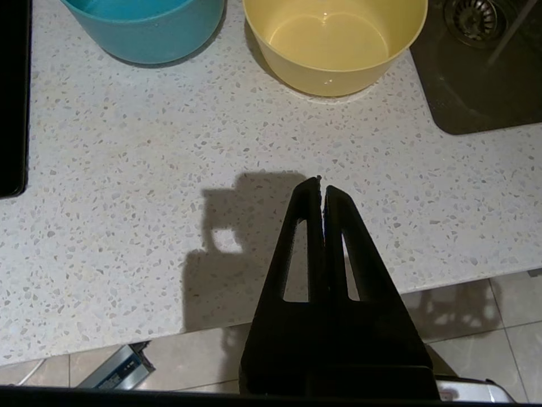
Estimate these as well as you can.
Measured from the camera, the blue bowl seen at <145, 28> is 24.3 centimeters away.
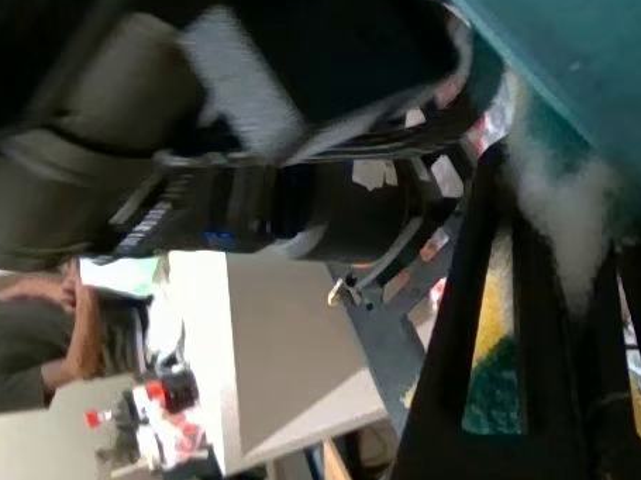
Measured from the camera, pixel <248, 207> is 50.9 centimeters away.
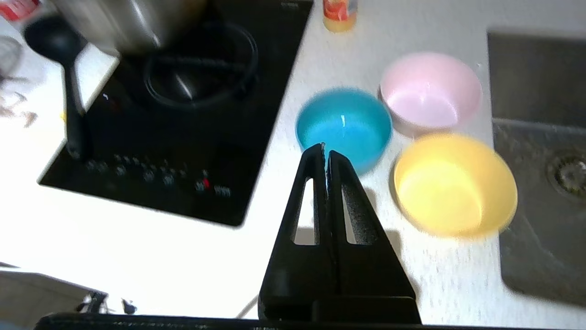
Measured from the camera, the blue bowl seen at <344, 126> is 40.1 centimeters away.
